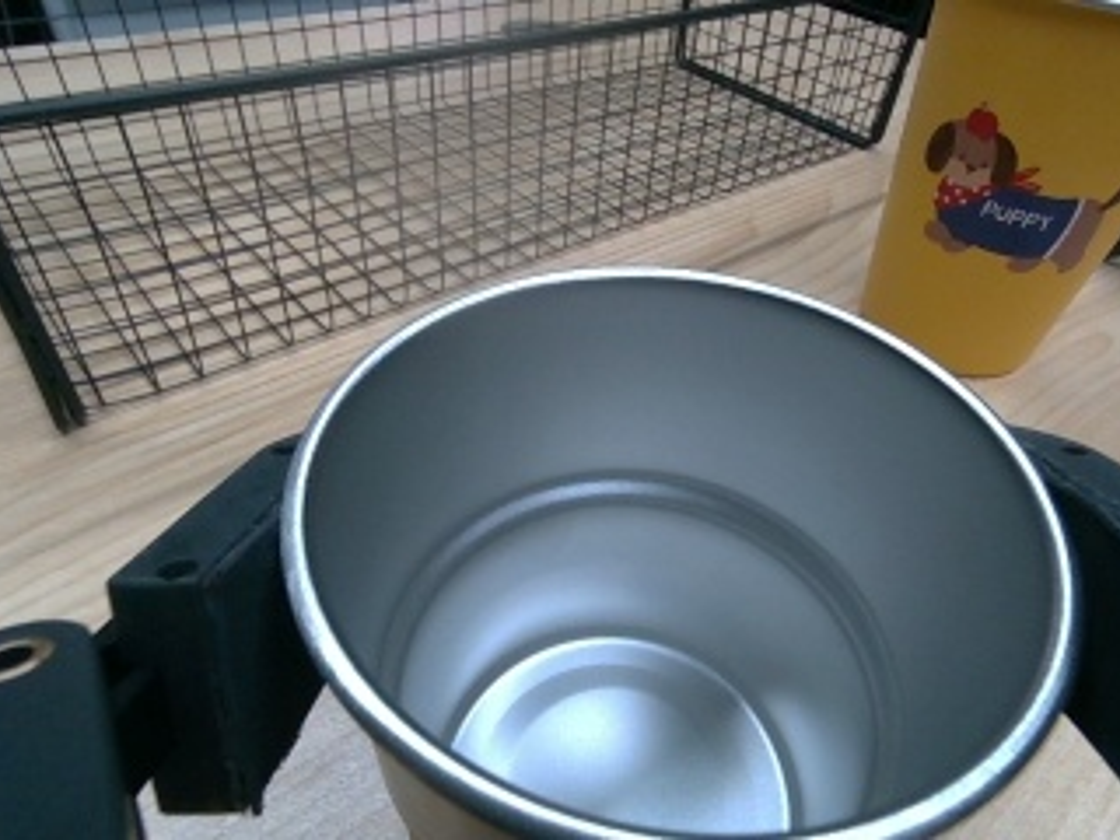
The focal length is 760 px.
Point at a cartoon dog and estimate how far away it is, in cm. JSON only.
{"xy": [1006, 218], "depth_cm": 20.9}
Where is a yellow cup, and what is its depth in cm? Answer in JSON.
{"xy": [1069, 96], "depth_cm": 18.4}
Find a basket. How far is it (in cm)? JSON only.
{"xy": [229, 169], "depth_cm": 31.2}
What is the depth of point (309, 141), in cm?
33.8
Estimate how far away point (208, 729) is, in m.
0.066
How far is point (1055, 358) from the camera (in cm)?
26.2
